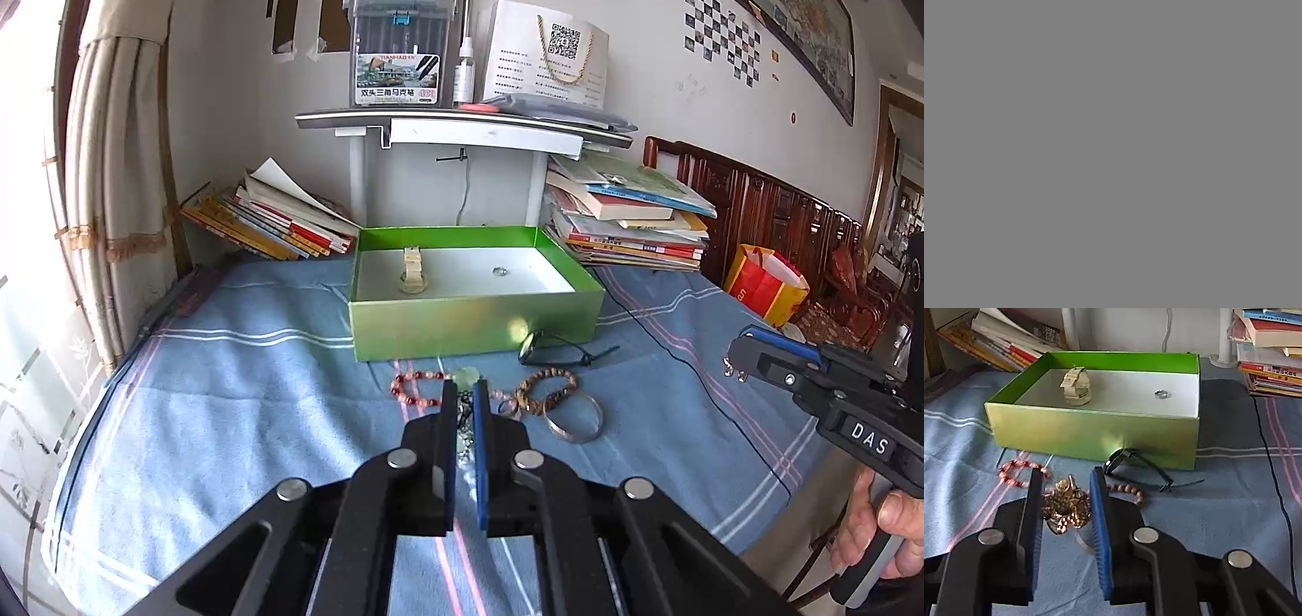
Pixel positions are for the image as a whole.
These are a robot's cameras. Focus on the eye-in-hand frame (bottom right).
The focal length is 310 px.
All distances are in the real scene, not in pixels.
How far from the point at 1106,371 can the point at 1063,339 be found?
0.223 metres

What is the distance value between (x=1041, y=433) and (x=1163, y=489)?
0.169 m

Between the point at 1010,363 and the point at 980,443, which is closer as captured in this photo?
the point at 980,443

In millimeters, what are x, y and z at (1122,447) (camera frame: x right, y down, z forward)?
(11, -17, 370)

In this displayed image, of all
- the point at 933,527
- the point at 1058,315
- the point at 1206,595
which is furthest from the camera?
the point at 1058,315

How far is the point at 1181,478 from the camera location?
1.189ft

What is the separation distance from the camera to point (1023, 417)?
0.380m

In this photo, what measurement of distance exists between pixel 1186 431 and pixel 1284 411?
8.77 inches

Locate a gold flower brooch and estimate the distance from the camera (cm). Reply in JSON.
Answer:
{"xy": [1067, 507], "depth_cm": 12.7}

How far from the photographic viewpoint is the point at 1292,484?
1.081ft

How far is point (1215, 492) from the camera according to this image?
0.340 metres

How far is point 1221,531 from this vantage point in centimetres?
29.6

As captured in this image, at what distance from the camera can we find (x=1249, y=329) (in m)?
0.431

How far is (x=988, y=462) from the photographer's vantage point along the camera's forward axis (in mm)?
406

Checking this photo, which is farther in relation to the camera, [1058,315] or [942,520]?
[1058,315]

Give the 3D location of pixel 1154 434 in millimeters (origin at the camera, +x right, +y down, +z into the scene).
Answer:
(47, -30, 346)

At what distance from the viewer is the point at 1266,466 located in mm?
361

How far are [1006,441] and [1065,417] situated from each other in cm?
11.1
